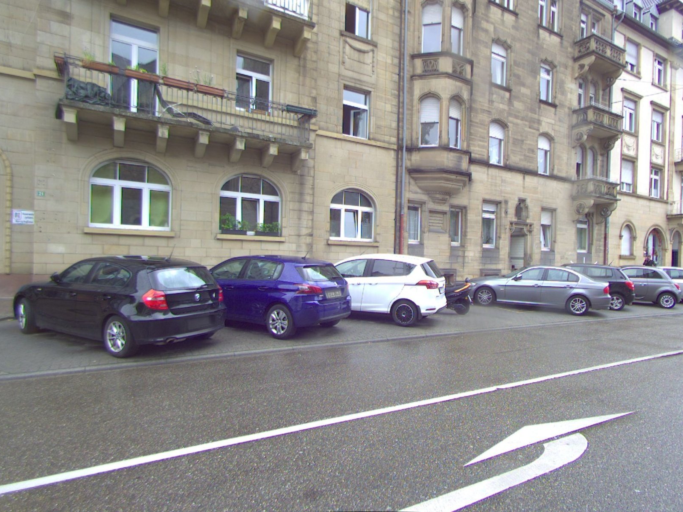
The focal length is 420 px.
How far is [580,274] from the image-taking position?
12479mm

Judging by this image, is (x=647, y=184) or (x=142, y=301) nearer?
(x=142, y=301)

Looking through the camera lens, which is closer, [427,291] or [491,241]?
[427,291]

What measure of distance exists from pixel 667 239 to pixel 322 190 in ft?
90.4

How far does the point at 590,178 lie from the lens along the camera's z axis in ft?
70.1

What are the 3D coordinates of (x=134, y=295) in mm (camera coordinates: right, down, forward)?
(-3036, 568, 6427)

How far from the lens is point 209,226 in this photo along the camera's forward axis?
42.3 feet

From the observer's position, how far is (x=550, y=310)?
12.6 metres

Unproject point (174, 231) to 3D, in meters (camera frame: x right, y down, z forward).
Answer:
(-4.77, -0.67, 12.47)

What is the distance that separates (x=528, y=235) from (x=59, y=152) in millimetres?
19068

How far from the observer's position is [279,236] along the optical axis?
45.6ft

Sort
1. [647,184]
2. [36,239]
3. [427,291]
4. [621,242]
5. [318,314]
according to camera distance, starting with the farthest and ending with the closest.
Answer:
[647,184], [621,242], [36,239], [427,291], [318,314]

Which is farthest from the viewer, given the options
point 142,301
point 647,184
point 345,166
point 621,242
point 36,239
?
point 647,184

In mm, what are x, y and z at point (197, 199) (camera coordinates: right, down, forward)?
(-4222, -1603, 12753)

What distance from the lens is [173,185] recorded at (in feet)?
40.9

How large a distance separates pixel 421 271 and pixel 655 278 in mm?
11846

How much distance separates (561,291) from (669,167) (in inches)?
905

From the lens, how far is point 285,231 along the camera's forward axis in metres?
14.0

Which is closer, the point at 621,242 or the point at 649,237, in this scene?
the point at 621,242

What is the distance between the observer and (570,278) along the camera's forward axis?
1255 centimetres

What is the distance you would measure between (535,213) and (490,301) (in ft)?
29.9

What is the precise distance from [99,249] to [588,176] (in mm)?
21775

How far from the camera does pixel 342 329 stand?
869 cm
